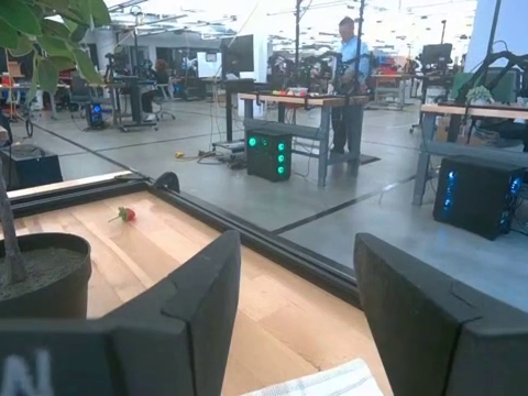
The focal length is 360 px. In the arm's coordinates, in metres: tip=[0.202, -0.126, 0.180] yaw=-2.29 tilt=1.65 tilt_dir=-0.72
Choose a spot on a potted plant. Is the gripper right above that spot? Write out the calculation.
Potted plant: at (4, 274)
Where the gripper would land: below the image
Error right in the image ≈ -0.250 m
Error up in the image ≈ 0.188 m
Image right, in the arm's axes = (cos(yaw), sin(yaw)) = (cos(-2.29), sin(-2.29)) = (-0.659, -0.752)
Image up, in the arm's axes = (-sin(yaw), cos(yaw)) = (0.752, -0.659)
Move = error right × image right + error up × image up = -0.250 × (-0.659, -0.752) + 0.188 × (0.752, -0.659) = (0.306, 0.064) m
Target = tip + move = (0.202, -0.126) + (0.306, 0.064) = (0.508, -0.062) m
Length of the move = √(0.306² + 0.064²) = 0.313 m
Lined up (within 0.02 m)? 0.313 ≥ 0.02, so no
